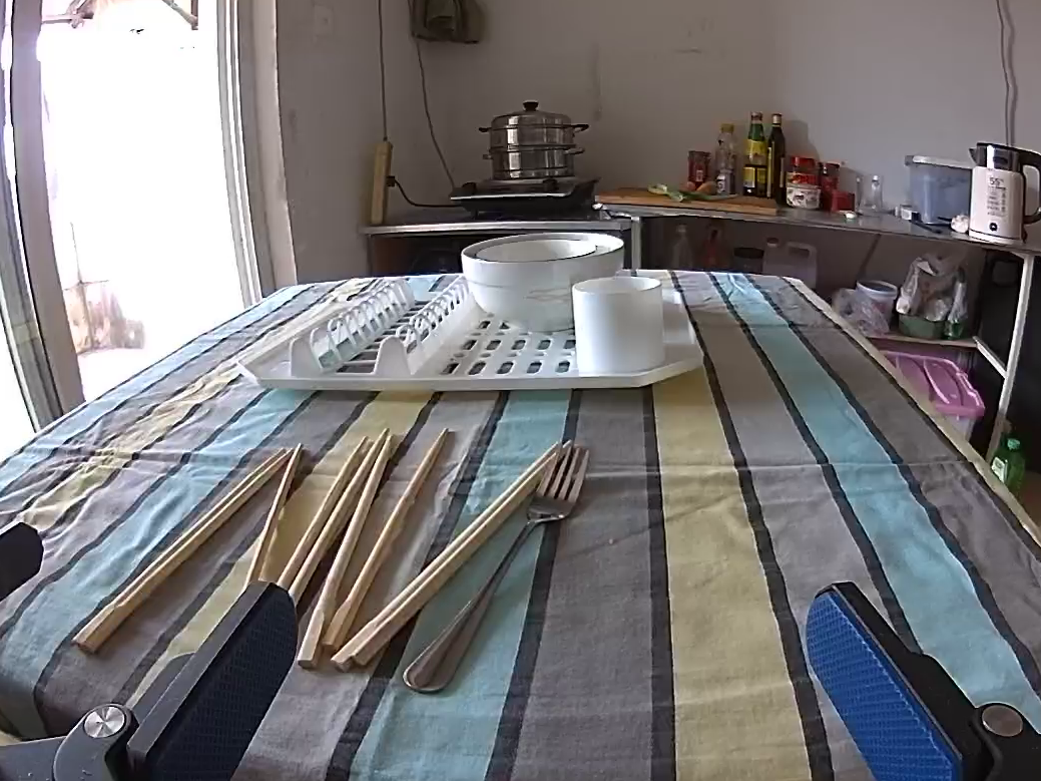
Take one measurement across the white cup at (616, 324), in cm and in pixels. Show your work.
Real size ≈ 6.4 cm
Endpoints: (574, 326), (662, 323)
Size in pixels = sqrt((662 - 574)^2 + (326 - 323)^2) = 88 px
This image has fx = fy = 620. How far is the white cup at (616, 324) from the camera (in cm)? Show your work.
Distance from the camera = focal length * real size / size in pixels = 620 * 6.4 / 88 = 45.1 cm
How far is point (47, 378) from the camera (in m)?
0.877
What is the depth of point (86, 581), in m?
0.245
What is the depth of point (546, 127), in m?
1.515
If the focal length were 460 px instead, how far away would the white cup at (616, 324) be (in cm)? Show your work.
Distance from the camera = focal length * real size / size in pixels = 460 * 6.4 / 88 = 33.5 cm
